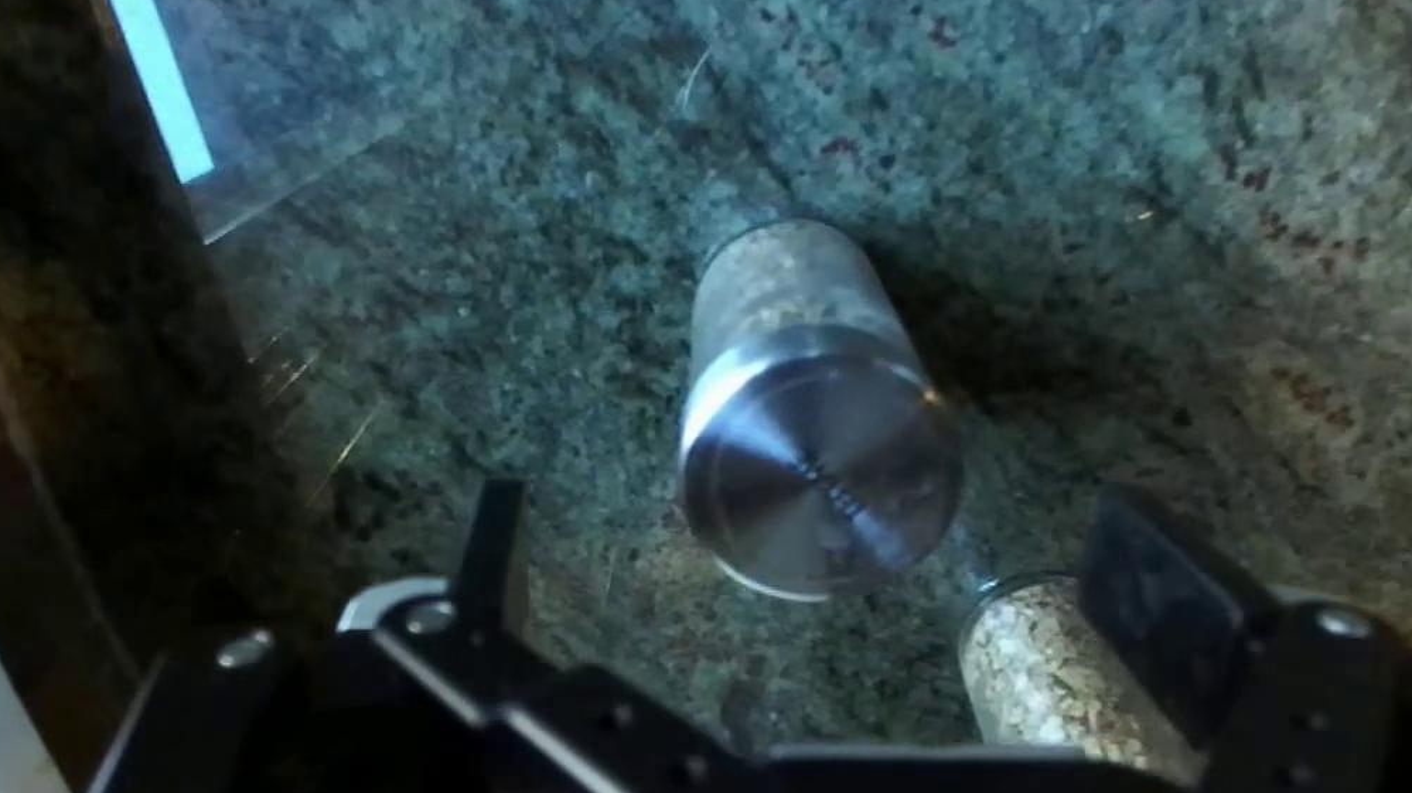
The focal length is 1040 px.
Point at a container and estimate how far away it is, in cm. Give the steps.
Location: (821, 457)
Edges: (681, 479), (915, 354)
Size in the image = sqrt((915 - 681)^2 + (479 - 354)^2) = 265 px
True size: about 4.1 cm
Depth = focal length * true size / size in the image = 1040 * 4.1 / 265 = 16.1 cm
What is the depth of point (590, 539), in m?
0.27
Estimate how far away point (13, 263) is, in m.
0.26
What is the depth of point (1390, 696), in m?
0.10
